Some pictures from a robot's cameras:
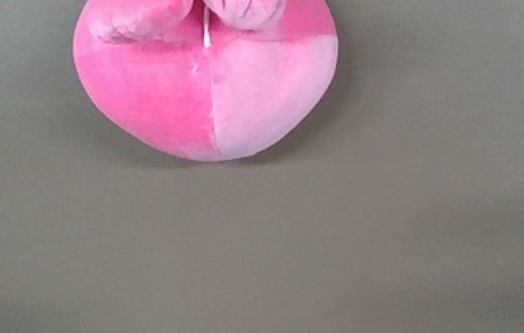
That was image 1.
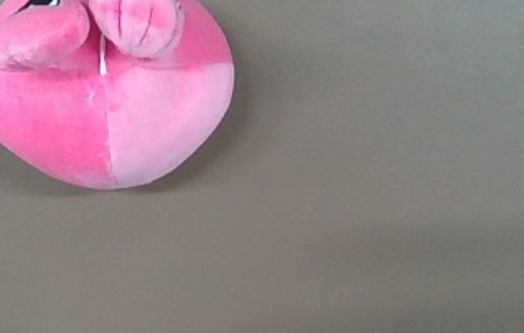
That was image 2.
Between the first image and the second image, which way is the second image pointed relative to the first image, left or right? right
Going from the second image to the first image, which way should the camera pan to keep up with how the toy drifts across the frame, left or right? right
